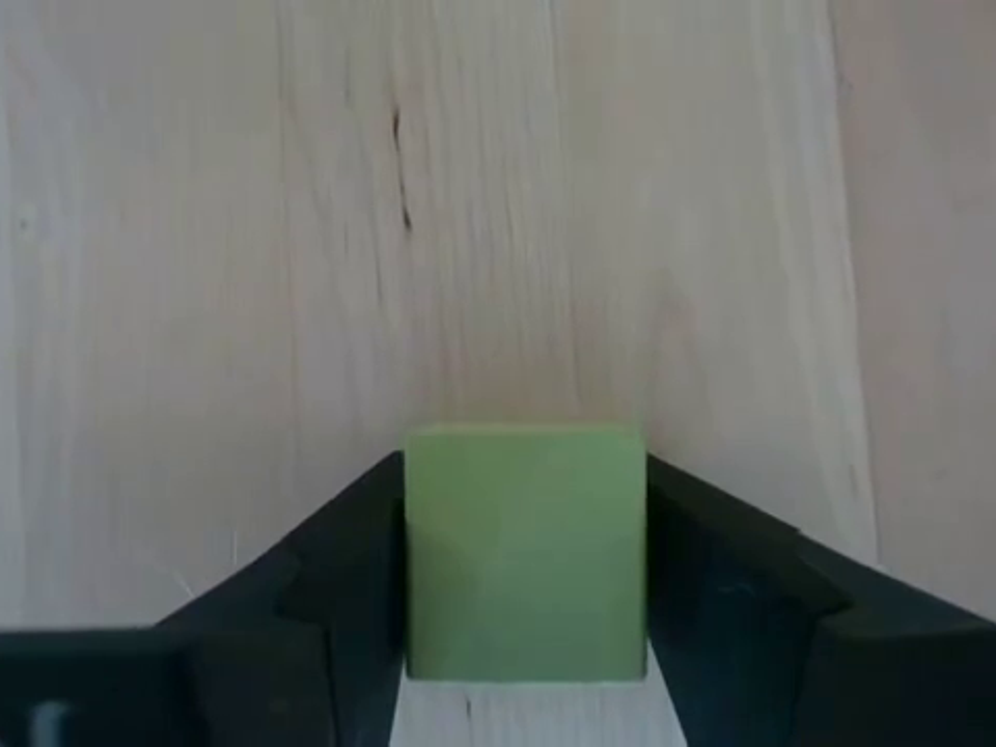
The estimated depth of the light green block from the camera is 80 mm.
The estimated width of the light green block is 28 mm.
